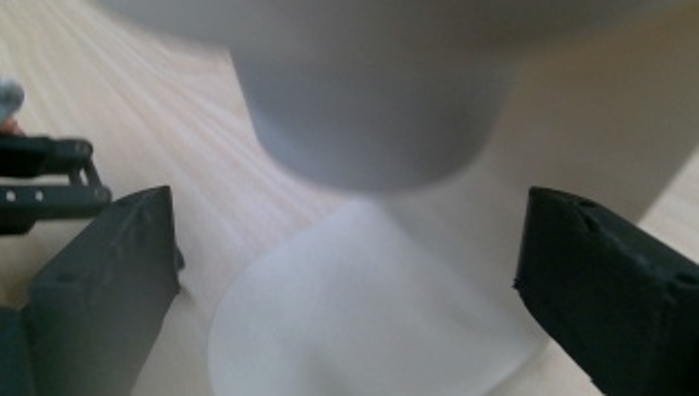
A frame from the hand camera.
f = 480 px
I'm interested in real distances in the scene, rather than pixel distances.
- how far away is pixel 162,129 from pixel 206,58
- About 7.4 cm.
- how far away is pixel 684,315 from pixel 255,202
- About 20.6 cm.
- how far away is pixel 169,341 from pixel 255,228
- About 6.7 cm.
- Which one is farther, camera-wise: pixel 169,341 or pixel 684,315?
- Pixel 169,341.
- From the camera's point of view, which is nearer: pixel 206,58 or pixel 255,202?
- Pixel 255,202.
